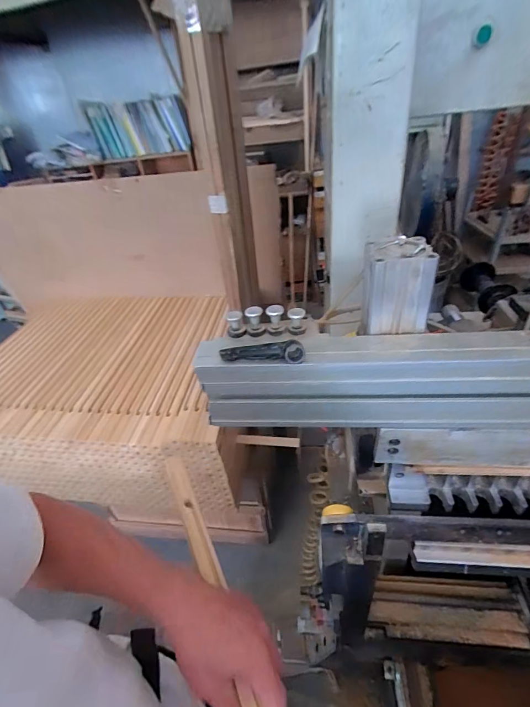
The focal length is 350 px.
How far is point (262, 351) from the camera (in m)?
0.368
